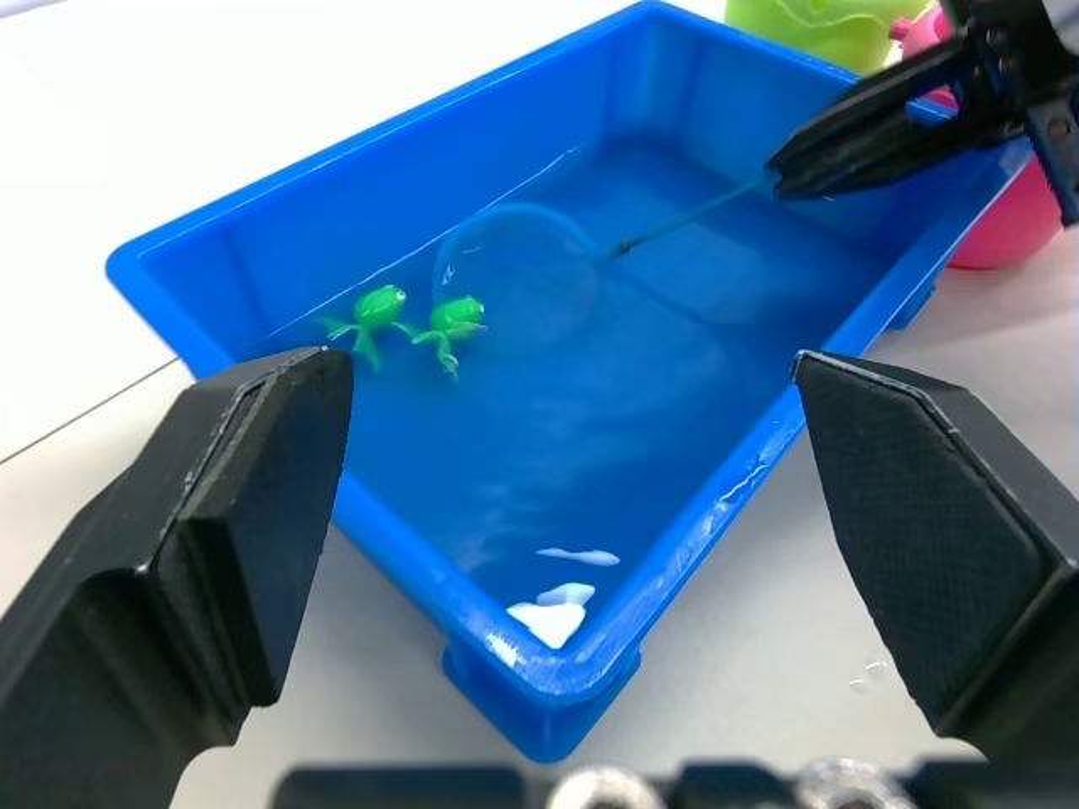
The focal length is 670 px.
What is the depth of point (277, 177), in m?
0.234
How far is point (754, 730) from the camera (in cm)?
18.9
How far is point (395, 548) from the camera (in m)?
0.153
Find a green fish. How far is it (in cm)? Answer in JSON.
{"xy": [456, 319], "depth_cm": 26.0}
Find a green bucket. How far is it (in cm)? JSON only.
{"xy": [845, 32], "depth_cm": 32.4}
